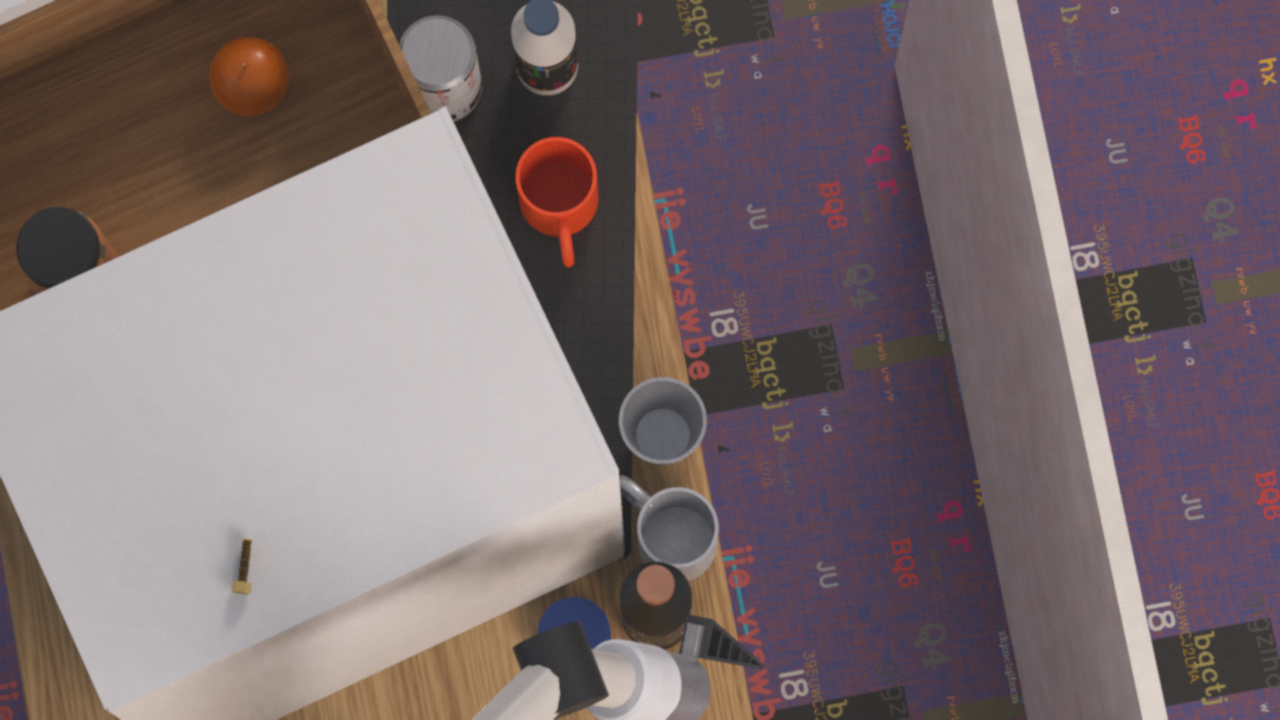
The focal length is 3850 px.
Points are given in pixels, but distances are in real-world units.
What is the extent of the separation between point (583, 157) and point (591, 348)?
0.168 metres

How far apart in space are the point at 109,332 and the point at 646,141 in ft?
4.307

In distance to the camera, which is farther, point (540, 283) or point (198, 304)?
point (540, 283)

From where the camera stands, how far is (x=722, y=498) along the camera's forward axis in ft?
13.249

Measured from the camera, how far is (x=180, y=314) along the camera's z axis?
2.879 meters

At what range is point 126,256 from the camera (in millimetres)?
2887

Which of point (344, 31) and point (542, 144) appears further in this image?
point (542, 144)

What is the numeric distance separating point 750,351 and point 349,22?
1082 millimetres

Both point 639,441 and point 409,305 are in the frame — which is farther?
point 639,441

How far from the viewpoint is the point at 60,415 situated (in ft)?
9.402

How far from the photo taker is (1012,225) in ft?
11.125

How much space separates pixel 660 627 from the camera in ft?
10.364

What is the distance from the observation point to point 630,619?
3166mm

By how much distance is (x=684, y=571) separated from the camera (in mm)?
3245

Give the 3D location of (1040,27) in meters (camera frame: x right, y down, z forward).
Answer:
(0.430, -0.357, 4.127)

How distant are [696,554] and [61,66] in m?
0.694

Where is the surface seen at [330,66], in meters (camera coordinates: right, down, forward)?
(-0.247, -0.234, 3.069)

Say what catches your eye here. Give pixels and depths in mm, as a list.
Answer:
- bolt [243,569]: 2836 mm
- can [443,64]: 3272 mm
